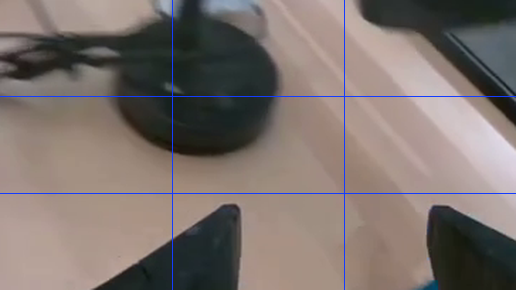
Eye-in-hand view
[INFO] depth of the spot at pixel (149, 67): 33.4 centimeters
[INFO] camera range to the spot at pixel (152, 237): 29.5 centimeters
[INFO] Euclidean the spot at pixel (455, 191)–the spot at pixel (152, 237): 25.3 centimeters
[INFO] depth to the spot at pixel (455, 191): 38.4 centimeters
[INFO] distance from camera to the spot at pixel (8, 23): 37.0 centimeters
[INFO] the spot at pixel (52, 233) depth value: 28.1 centimeters
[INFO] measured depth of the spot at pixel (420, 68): 47.7 centimeters
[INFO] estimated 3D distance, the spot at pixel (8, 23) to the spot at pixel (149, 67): 12.6 centimeters
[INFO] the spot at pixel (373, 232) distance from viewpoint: 33.7 centimeters
